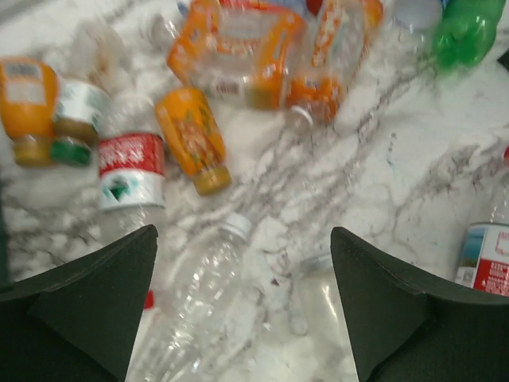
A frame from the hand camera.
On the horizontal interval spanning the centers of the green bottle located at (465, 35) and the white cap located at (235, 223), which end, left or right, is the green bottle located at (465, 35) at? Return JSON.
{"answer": "right"}

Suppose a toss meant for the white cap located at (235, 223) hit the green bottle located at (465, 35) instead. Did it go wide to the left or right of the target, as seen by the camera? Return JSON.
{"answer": "right"}

